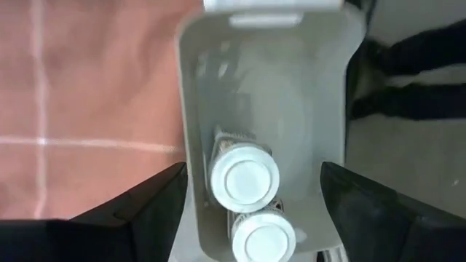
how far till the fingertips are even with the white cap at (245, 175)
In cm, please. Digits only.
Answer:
4.4
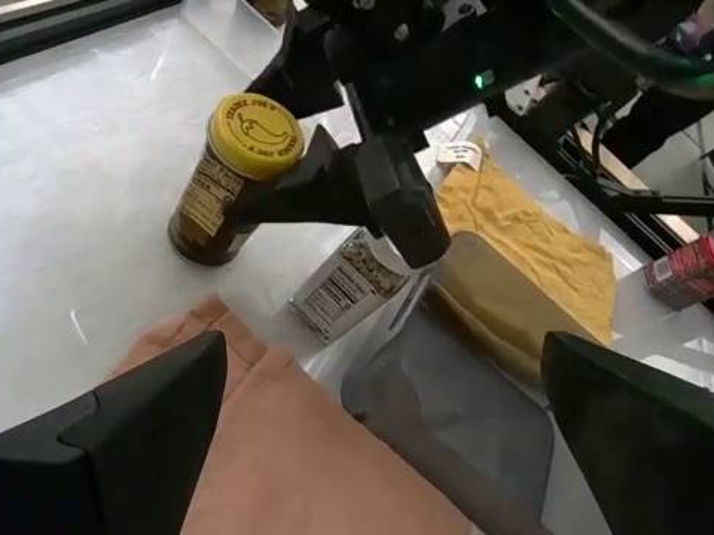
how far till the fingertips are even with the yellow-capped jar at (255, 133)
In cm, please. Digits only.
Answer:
15.4
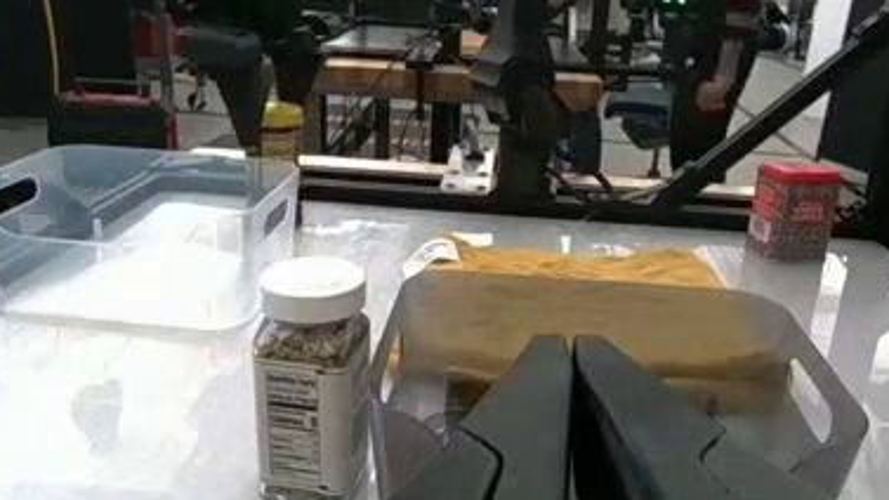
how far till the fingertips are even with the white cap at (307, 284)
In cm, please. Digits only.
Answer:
19.5
